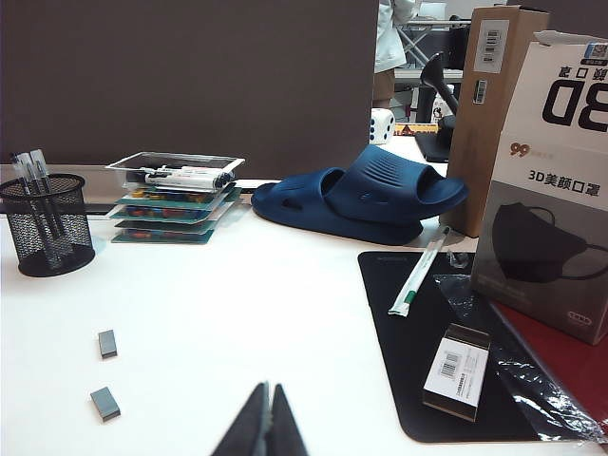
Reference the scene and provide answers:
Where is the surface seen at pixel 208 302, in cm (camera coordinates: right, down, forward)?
(-10.6, 8.0, 45.4)

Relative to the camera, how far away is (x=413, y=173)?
22.67 inches

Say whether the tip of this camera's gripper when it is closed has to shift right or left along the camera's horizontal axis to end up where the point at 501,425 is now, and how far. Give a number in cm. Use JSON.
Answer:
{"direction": "right", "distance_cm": 14.5}

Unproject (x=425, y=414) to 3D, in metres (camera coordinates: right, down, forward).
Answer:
(0.084, 0.137, 0.317)

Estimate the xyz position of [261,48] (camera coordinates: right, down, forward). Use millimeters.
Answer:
(-77, -285, 696)

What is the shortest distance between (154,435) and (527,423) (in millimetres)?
264

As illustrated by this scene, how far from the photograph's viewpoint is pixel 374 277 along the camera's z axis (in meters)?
0.499

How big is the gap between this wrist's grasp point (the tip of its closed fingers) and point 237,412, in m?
0.250

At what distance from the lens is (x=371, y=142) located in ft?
3.822

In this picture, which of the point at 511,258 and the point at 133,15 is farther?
the point at 133,15

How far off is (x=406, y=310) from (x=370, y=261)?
0.381 feet

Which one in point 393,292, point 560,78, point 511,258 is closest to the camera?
point 560,78

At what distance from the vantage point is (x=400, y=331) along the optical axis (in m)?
0.408

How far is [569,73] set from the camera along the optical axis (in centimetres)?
35.3

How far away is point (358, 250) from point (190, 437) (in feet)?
1.082

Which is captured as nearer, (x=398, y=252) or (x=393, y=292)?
(x=393, y=292)

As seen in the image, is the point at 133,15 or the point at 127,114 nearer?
the point at 133,15

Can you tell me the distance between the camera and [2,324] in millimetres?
416

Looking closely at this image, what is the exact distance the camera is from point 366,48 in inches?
27.49

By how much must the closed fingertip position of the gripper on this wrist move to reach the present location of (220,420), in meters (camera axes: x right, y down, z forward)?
(-0.055, 0.103, 0.218)

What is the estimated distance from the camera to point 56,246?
50.2cm

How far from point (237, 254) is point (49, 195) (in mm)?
219

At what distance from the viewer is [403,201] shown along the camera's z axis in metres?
0.558

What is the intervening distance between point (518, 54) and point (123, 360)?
1.779 ft

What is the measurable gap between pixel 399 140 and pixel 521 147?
86.1 centimetres

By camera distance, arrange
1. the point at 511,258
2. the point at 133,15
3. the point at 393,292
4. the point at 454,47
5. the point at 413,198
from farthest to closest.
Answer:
the point at 454,47, the point at 133,15, the point at 413,198, the point at 393,292, the point at 511,258

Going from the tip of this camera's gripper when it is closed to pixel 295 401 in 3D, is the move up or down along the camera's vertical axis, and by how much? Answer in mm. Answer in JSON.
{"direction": "down", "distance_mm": 96}
